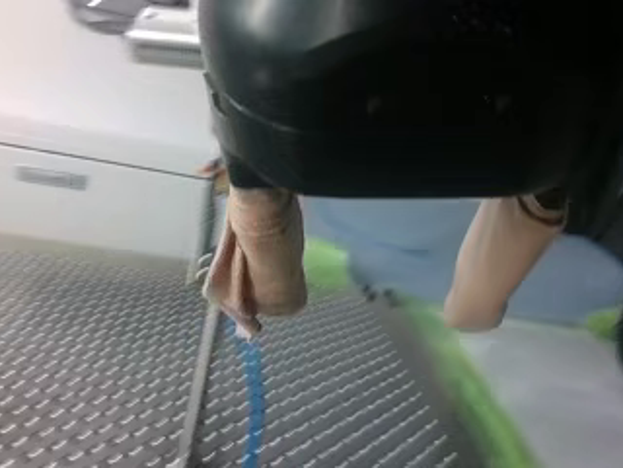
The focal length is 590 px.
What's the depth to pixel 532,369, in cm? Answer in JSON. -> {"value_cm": 59.2}
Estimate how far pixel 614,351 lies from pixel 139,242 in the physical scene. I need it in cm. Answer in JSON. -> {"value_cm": 81.8}
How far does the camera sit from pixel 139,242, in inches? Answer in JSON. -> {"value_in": 44.2}
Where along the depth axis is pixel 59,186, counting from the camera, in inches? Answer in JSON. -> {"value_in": 42.9}
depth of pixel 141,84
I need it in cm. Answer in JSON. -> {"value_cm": 129.6}
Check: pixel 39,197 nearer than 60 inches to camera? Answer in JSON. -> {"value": true}
